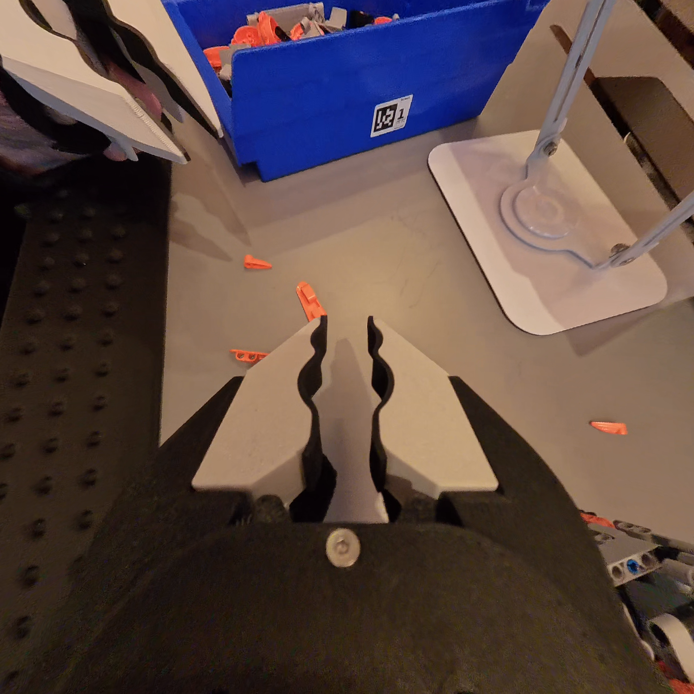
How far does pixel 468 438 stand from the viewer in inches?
2.90

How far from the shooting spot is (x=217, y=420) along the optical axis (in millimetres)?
78

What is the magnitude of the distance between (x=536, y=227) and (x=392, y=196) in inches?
5.40

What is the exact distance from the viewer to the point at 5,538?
15.5 cm

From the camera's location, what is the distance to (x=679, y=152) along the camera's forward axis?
34.0 cm

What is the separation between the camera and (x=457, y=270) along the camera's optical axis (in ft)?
0.858

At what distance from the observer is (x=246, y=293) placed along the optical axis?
9.38 inches

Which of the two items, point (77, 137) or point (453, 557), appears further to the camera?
point (77, 137)

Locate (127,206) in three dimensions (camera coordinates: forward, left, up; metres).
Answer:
(0.234, 0.176, 0.113)

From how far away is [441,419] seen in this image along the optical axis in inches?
3.10

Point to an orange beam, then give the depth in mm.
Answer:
(248, 355), 216 mm

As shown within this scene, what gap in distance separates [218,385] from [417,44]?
30.1 centimetres

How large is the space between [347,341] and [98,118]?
0.175 m

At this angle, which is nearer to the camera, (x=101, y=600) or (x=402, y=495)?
(x=101, y=600)

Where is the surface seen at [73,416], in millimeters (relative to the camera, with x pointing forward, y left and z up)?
(178, 167, -42)

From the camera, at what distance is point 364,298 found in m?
0.245

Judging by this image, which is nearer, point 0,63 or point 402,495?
point 402,495

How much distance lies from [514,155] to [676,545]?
34.7 centimetres

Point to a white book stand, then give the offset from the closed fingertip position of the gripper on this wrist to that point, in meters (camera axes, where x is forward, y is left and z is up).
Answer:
(544, 232), offset (0.116, -0.182, 0.090)

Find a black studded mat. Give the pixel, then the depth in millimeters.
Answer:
(75,338), 194 millimeters
